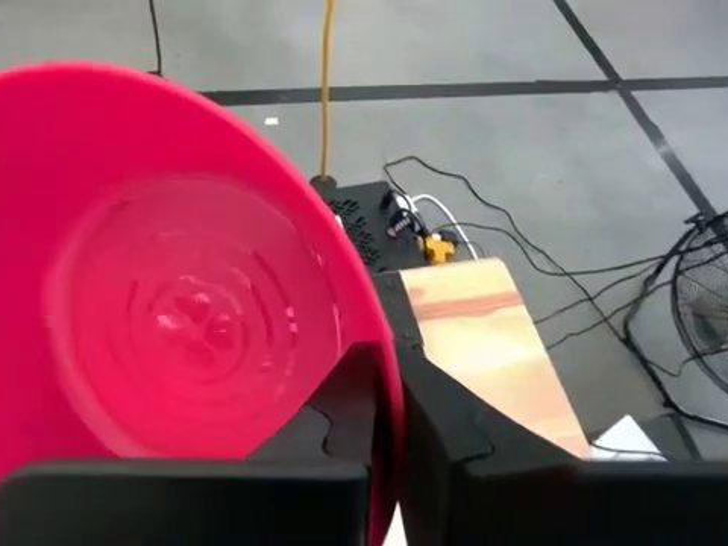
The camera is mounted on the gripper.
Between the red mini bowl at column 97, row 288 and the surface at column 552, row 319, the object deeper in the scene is the surface at column 552, row 319.
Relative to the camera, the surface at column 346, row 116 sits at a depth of 1590 mm.
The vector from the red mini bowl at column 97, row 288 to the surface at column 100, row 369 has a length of 25 mm.
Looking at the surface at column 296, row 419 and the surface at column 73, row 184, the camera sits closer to the surface at column 296, row 419.
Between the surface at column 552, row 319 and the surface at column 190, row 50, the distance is 1459 mm.
